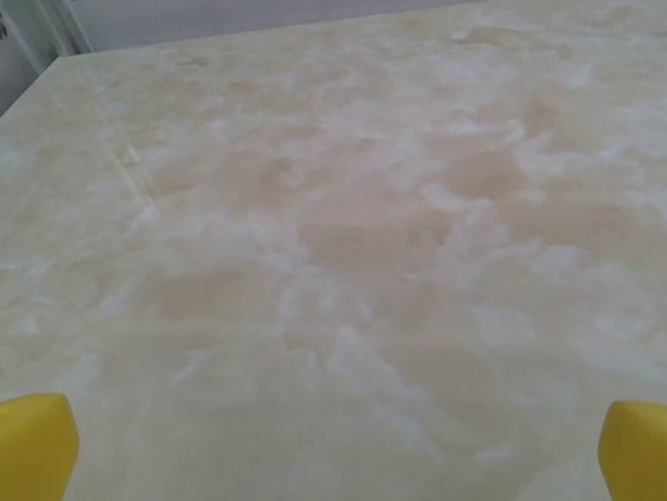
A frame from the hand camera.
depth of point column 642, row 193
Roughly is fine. About 9 in.
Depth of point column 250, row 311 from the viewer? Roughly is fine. About 9 in.
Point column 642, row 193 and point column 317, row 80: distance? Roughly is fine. About 8 in.
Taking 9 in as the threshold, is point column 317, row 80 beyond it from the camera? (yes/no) Yes.
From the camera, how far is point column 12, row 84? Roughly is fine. About 17 in.
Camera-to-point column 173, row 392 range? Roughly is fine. About 8 in.
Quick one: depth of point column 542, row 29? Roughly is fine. About 14 in.
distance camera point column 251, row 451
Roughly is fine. About 7 in.
